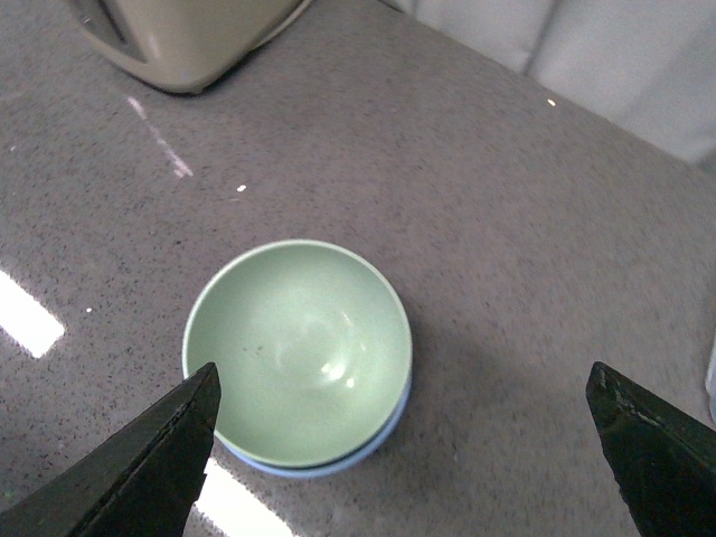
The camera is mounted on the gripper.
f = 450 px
**Question:** What's the remaining forward stroke to the green bowl at [302, 324]? No need to be exact. Spell it out.
**Answer:** Nineteen centimetres

**Question:** If I wanted my jaws lined up with the green bowl at [302, 324], how far would I slide sideways? No need to be exact. Spell it out.
**Answer:** Left five centimetres

